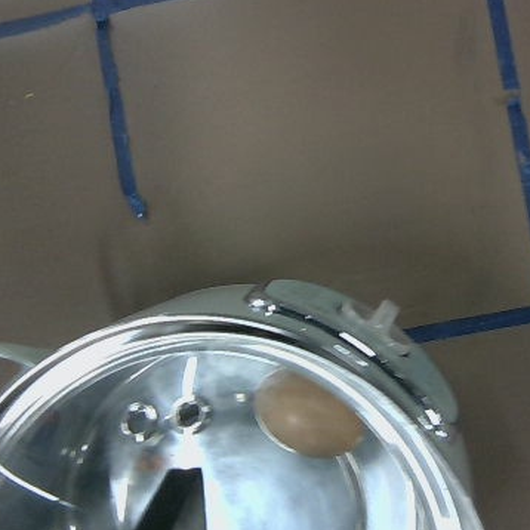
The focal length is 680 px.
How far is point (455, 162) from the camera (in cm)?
41.1
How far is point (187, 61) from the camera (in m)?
0.423
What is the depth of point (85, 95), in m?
0.427
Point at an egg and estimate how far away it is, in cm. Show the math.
Location: (308, 418)
Opposite edges: (260, 388), (352, 449)
Apparent span = sqrt((352 - 260)^2 + (449 - 388)^2) = 110 px
True span: about 5.6 cm
Distance = focal length * true span / apparent span = 680 * 5.6 / 110 = 34.6 cm
